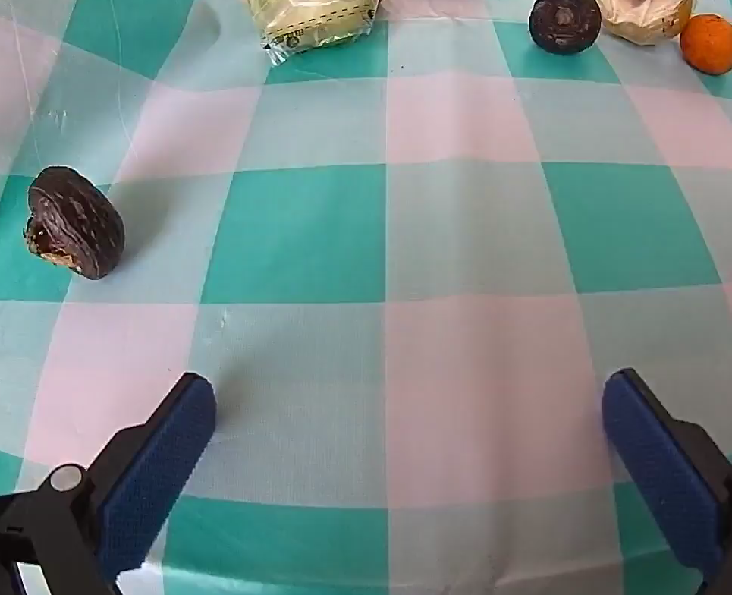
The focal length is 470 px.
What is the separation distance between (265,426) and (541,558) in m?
0.076

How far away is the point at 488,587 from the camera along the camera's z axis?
9.1 centimetres

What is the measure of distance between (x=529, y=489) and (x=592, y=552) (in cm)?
2.4

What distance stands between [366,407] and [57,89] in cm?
16.5

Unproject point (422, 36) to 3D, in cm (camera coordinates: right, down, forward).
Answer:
(2.6, -13.0, 20.7)

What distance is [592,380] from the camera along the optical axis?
114 millimetres

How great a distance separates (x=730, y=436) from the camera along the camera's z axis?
3.89 inches

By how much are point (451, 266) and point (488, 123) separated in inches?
2.76

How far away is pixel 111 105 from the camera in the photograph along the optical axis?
17.0 centimetres

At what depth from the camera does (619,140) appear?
16.0 centimetres

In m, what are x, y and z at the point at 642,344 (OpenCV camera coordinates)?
(0.078, 0.015, 0.117)

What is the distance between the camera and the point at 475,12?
0.720ft

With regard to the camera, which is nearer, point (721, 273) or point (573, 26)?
point (721, 273)

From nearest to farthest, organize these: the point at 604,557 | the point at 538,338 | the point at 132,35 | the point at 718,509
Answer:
the point at 718,509 < the point at 604,557 < the point at 538,338 < the point at 132,35

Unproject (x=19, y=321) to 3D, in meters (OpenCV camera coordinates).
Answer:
(-0.128, 0.013, 0.138)

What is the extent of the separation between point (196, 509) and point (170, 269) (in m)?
0.076

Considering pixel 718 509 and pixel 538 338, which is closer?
pixel 718 509

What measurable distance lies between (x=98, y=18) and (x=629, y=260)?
220 millimetres

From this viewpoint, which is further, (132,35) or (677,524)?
(132,35)

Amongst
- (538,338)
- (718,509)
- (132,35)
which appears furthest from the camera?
(132,35)

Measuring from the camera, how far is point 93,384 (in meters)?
0.125

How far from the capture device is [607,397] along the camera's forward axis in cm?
10.5

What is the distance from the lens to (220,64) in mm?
200
